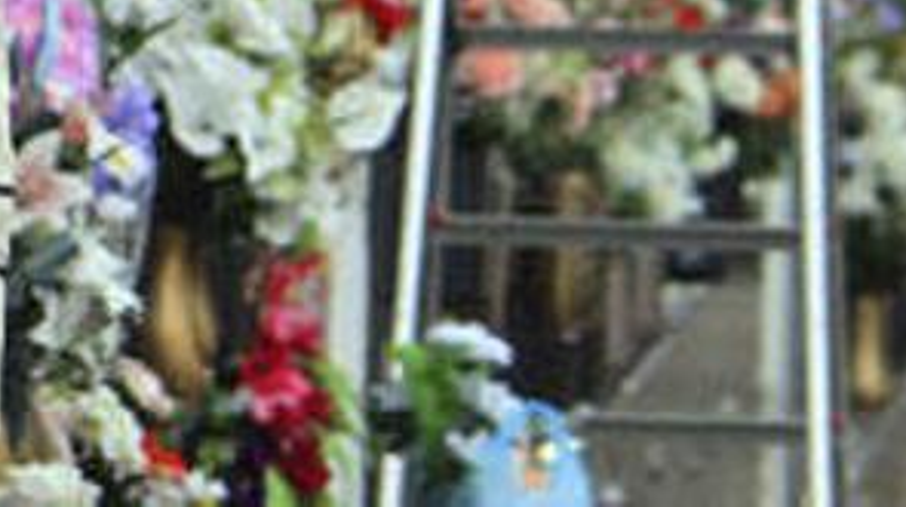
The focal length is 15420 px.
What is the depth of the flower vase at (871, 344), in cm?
3212.0
